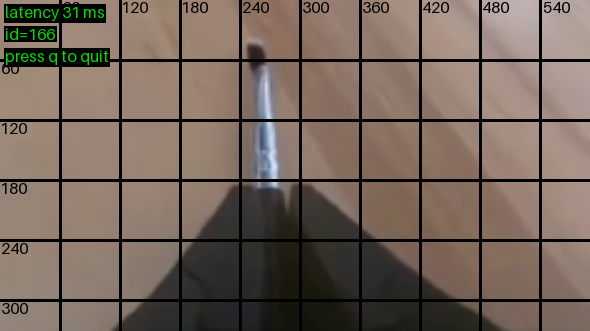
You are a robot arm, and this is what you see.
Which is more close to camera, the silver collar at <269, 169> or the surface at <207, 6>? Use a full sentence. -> In this photo, of the silver collar at <269, 169> and the surface at <207, 6>, the one closer to the camera is the silver collar at <269, 169>.
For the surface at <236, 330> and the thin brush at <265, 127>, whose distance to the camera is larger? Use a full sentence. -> Between the thin brush at <265, 127> and the surface at <236, 330>, the one that lies farther from the camera is the thin brush at <265, 127>.
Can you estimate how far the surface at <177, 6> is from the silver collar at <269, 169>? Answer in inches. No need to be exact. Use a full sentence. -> The distance of the silver collar at <269, 169> from the surface at <177, 6> is about 2 in.
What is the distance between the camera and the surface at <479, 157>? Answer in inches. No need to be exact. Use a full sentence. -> The surface at <479, 157> lies at roughly 5 in from the camera.
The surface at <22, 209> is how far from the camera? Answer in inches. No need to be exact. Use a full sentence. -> The range from the camera to the surface at <22, 209> is 5 in.
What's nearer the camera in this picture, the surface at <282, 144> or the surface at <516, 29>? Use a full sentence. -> Between the surface at <282, 144> and the surface at <516, 29>, the one that comes first in depth is the surface at <282, 144>.
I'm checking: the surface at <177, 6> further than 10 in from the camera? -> no
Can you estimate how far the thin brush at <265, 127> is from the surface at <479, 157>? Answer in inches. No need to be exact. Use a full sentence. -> The Euclidean distance from the surface at <479, 157> to the thin brush at <265, 127> measures 2 in.
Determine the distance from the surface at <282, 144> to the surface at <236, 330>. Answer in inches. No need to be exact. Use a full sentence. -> distance from the surface at <282, 144> to the surface at <236, 330> is roughly 3 in
